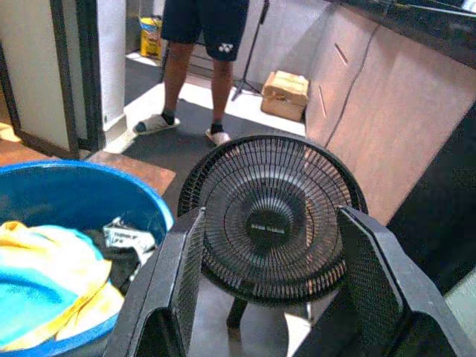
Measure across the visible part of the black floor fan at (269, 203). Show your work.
Physical size ≈ 30.6 cm
Edges: (243, 138), (310, 301)
Size in the image = √((310 − 243)² + (301 − 138)²) = 176 px
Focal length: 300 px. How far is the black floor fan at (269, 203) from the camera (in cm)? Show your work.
Distance = focal length × physical size / size in the image = 300 × 30.6 / 176 = 52.2 cm
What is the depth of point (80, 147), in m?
1.290
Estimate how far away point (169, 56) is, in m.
1.384
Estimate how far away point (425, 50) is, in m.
0.662
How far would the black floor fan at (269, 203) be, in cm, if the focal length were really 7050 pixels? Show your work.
Distance = focal length × physical size / size in the image = 7050 × 30.6 / 176 = 1225.7 cm
